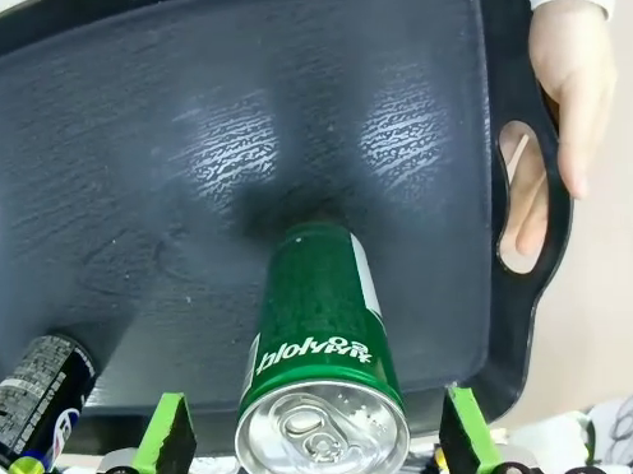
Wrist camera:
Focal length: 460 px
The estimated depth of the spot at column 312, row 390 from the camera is 0.14 meters.
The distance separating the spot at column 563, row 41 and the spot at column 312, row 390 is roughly 0.19 meters.
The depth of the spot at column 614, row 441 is 1.83 meters.
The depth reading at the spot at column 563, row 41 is 0.19 meters.
